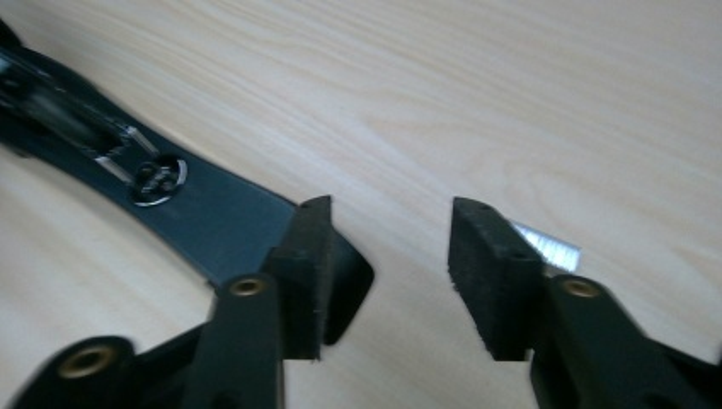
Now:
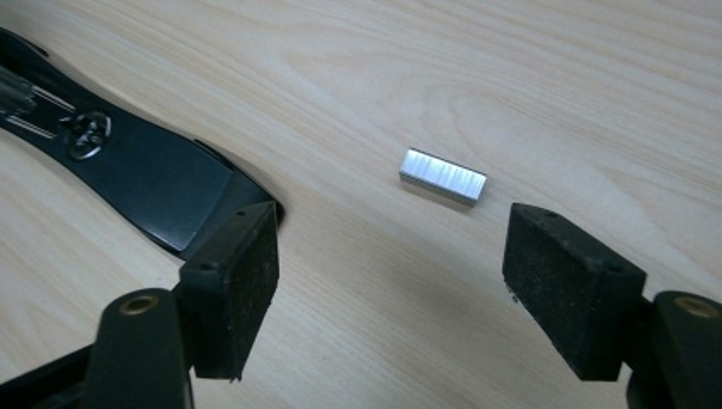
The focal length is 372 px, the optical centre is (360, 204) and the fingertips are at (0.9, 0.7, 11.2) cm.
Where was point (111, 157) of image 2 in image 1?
[183, 206]
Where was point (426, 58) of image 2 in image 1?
[502, 135]
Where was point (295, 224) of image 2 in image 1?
[384, 287]
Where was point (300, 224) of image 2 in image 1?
[389, 288]
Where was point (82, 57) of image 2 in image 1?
[140, 98]
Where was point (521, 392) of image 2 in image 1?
out of view
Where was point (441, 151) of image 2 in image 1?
[527, 223]
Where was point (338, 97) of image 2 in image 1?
[420, 163]
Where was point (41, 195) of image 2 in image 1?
[78, 240]
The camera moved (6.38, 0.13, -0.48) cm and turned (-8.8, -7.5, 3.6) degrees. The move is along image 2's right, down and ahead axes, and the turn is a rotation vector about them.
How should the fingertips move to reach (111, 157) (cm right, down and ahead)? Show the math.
In image 1: (183, 206)
Lens distortion: small
Corrected for the turn = (183, 206) rotated by (8.8, 7.5, -3.6) degrees = (237, 159)
Parallax in x = 237 - 111 = 126 px
Pixels from centre = 237 - 360 = -123 px
Depth = (focal length × move right - pixels from centre × move ahead) / parallax = (372 × 6.38 - (-123) × (-0.48)) / 126 = (2373.36 - 59.04) / 126 = 2314.32 / 126 = 18.4 cm
Right of the camera ≈ -12.5 cm
Down from the camera ≈ -2.3 cm
Offset = (right, down, depth) - fingertips = (-12.5, -2.3, 18.4) - (0.9, 0.7, 11.2) = (-13.4, -3.0, 7.2) cm
Between the fingers? no
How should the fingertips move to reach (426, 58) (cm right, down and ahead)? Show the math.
In image 1: (502, 135)
Lens distortion: small
Corrected for the turn = (502, 135) rotated by (8.8, 7.5, -3.6) degrees = (562, 56)
Parallax in x = 562 - 426 = 136 px
Pixels from centre = 562 - 360 = 202 px
Depth = (focal length × move right - pixels from centre × move ahead) / parallax = (372 × 6.38 - 202 × (-0.48)) / 136 = (2373.36 - (-96.96)) / 136 = 2470.32 / 136 = 18.2 cm
Right of the camera = (x - centre x) × depth / focal length = (426 - 360) × 18.2 / 372 = 3.2 cm
Down from the camera = (y - centre y) × depth / focal length = (58 - 204) × 18.2 / 372 = -7.1 cm
Offset = (right, down, depth) - fingertips = (3.2, -7.1, 18.2) - (0.9, 0.7, 11.2) = (2.3, -7.8, 7.0) cm
Between the fingers? no
